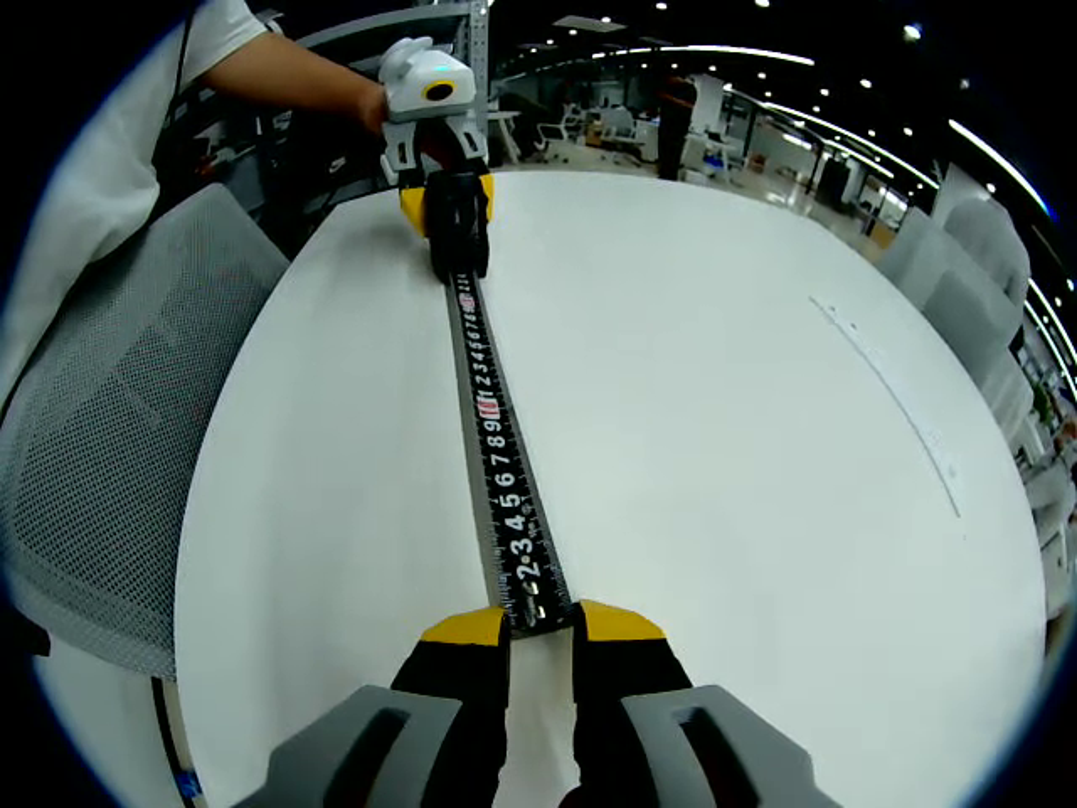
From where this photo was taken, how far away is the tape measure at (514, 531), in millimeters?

Roughly 138 mm.

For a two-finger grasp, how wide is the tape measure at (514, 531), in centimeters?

Maybe 2.6 cm.

